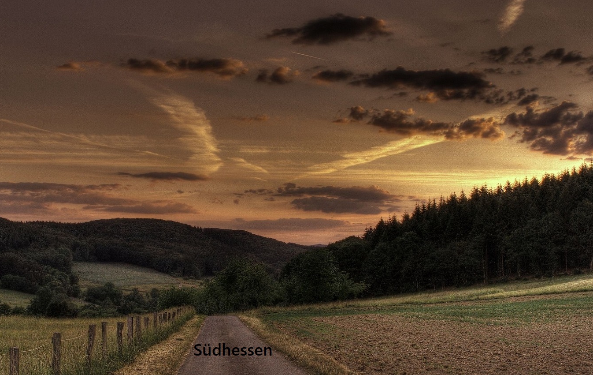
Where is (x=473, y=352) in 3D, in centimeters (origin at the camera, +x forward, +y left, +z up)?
(1985, -632, -595)

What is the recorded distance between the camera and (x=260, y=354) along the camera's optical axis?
20743mm

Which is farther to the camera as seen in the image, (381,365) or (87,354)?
(381,365)

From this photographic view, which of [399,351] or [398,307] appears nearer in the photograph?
[399,351]

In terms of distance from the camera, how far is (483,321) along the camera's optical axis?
112ft

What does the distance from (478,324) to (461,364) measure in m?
16.2

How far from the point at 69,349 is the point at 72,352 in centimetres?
90

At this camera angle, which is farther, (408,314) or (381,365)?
(408,314)

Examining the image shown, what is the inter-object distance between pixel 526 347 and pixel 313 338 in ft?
33.2

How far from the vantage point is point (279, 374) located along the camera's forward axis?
50.9 ft

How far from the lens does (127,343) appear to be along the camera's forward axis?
63.8 feet

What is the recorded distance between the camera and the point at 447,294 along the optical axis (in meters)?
78.7

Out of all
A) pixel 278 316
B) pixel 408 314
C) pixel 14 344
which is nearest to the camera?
pixel 14 344

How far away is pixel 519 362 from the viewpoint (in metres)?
17.0

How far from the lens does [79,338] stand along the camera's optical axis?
61.3 ft

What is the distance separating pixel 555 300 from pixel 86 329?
38.2m

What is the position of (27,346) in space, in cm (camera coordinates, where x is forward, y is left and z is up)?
(2383, 1246, -738)

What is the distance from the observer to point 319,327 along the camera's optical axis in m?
35.1

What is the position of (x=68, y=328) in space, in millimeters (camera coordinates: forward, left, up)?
(35178, 15475, -9584)

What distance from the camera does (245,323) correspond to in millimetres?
43793

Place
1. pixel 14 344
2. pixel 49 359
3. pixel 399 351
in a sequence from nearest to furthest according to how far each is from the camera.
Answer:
1. pixel 49 359
2. pixel 399 351
3. pixel 14 344

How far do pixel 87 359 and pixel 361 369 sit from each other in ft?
26.2

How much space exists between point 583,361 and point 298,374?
28.1 ft
